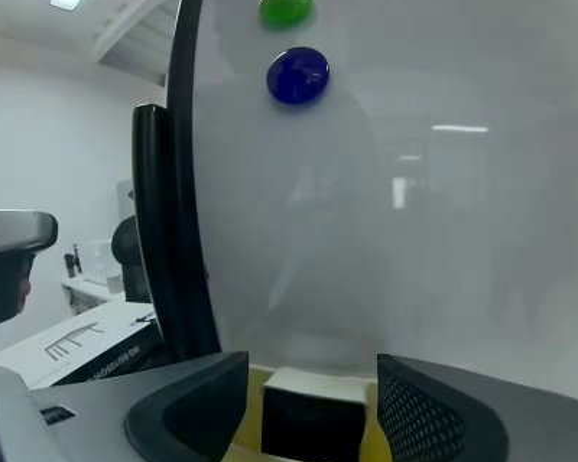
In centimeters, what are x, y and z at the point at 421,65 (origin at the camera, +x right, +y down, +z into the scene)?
(5.6, -7.5, 7.4)

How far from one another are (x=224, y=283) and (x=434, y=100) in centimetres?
13.8

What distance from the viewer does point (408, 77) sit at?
7.7 cm

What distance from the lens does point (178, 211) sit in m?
0.12

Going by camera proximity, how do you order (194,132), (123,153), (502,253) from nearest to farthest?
(502,253) → (194,132) → (123,153)

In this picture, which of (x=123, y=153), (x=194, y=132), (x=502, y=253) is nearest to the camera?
(x=502, y=253)

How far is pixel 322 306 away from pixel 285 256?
0.03m

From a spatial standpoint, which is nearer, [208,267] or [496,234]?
[496,234]

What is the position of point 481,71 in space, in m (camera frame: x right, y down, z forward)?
(0.084, -0.075, 0.064)

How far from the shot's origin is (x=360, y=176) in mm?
90

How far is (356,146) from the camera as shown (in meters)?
0.09

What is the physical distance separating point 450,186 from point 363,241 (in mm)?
46

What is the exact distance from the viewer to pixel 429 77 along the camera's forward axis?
0.241 feet

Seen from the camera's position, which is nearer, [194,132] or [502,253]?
[502,253]

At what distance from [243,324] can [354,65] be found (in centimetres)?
14.5

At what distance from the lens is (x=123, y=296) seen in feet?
3.23

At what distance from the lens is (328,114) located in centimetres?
9.0

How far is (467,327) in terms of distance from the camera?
80 mm

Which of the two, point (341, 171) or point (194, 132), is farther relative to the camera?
point (194, 132)

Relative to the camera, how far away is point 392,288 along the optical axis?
0.284 ft

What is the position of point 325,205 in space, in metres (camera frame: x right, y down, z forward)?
(0.016, -0.011, 0.096)

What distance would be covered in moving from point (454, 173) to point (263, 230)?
0.298 ft

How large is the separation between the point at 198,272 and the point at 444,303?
0.13 meters
